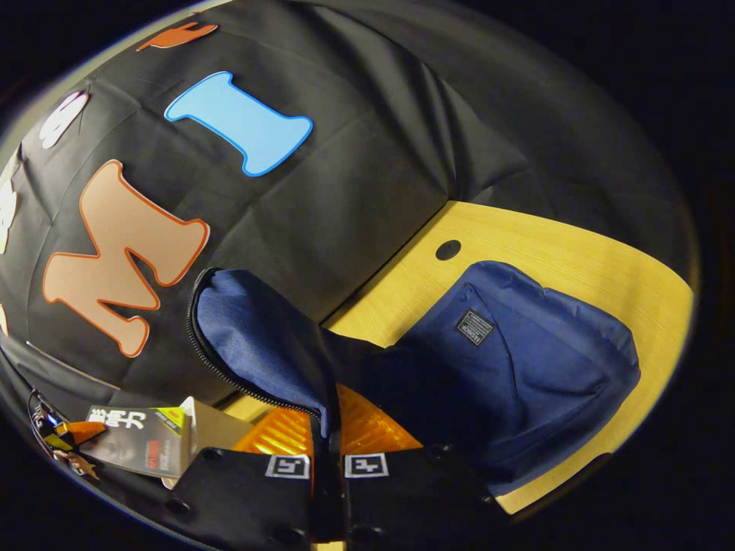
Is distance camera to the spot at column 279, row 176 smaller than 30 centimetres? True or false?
False

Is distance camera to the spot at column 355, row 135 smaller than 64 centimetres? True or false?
True

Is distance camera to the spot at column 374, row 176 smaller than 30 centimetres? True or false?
False

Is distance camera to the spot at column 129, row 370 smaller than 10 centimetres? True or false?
False

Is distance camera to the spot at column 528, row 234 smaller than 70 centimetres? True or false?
True

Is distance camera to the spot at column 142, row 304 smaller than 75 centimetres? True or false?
True

